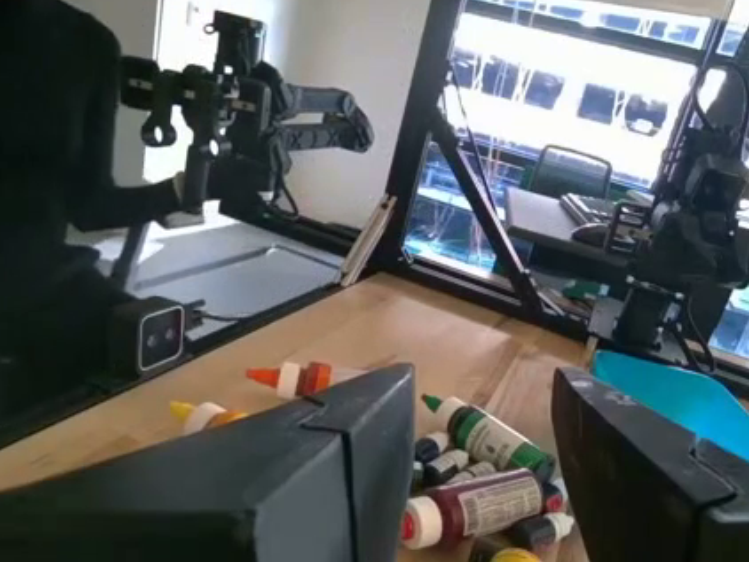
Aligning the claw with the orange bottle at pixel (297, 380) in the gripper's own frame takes 0.118 m left and 0.162 m down.
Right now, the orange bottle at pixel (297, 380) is 0.353 m from the gripper tips.
